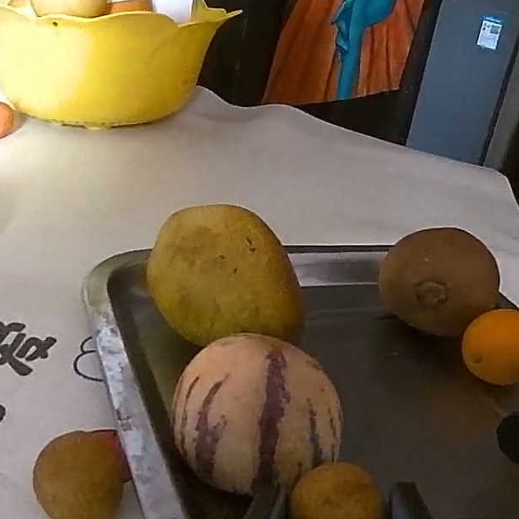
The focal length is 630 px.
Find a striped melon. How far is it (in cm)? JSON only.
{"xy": [256, 415], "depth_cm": 17.2}
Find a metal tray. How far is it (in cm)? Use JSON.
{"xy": [417, 419], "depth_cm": 24.3}
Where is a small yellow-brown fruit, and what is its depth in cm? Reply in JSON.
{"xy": [82, 469], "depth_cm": 16.4}
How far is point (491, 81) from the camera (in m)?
1.882
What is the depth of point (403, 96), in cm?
143.5
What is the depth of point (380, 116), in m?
1.370
